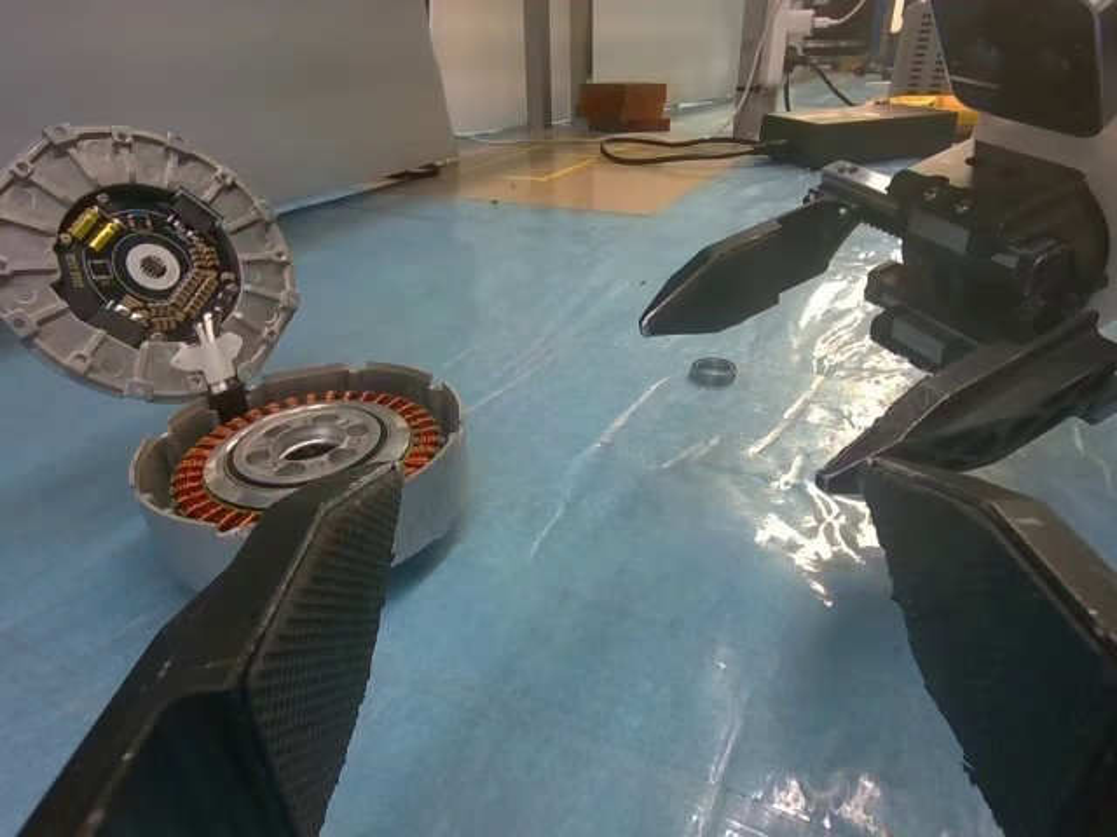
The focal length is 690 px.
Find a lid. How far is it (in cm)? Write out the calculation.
Pixel: (133, 236)
Edges: (149, 133), (149, 400)
Apparent size = 400 - 133 = 267 px
Real size ≈ 8.5 cm
Distance = focal length · real size / apparent size = 690 · 8.5 / 267 = 22.0 cm
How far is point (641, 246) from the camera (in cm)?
48.3
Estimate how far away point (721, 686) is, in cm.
16.2
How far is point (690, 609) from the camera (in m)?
0.183
